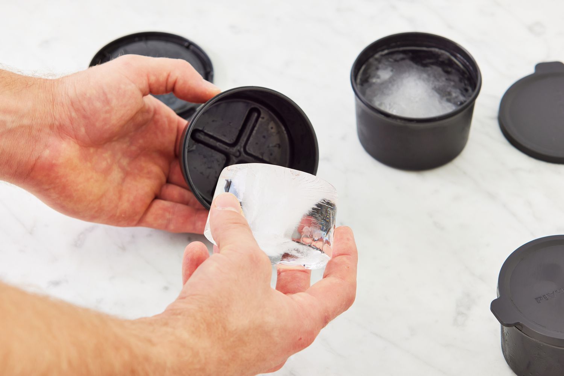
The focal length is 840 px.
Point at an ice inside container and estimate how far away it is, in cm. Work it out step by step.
Location: (415, 82)
Edge pixels: (356, 77), (472, 85)
Size in the image = √((472 − 356)² + (85 − 77)²) = 116 px
Actual size ≈ 7.5 cm
Depth = focal length × actual size ÷ size in the image = 840 × 7.5 ÷ 116 = 54.3 cm
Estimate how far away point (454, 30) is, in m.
0.61
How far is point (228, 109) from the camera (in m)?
0.54
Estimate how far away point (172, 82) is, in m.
0.53
